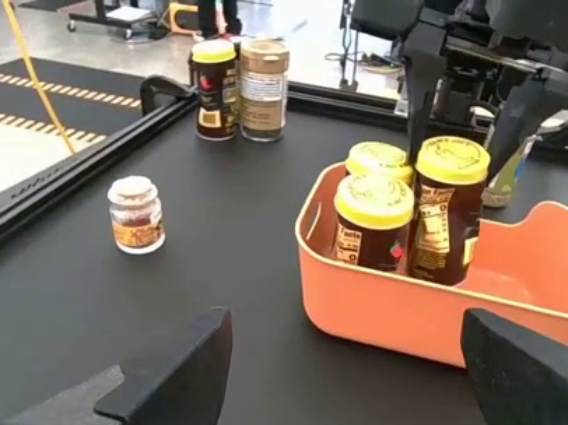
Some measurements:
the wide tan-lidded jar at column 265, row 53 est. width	6 centimeters
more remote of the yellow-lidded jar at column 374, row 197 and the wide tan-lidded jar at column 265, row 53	the wide tan-lidded jar
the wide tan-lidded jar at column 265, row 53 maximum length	12 centimeters
